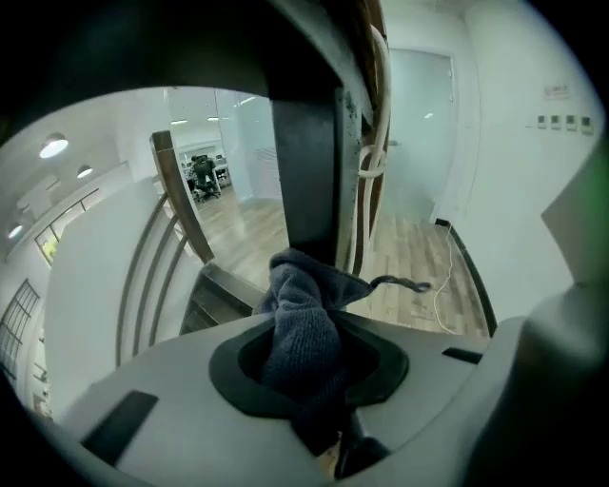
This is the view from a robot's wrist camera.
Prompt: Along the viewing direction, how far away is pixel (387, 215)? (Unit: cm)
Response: Close to 200 centimeters.

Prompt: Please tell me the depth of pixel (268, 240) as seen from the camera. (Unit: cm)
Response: I'd estimate 169 centimeters.

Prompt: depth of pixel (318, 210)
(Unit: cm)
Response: The depth is 10 centimeters.

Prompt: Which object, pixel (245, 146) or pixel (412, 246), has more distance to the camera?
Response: Pixel (245, 146), I'd say.

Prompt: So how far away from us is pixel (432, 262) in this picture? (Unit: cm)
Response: Approximately 118 centimeters.

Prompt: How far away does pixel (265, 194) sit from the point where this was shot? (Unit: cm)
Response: Depth: 279 centimeters.

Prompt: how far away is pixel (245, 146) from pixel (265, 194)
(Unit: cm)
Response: That's roughly 104 centimeters.

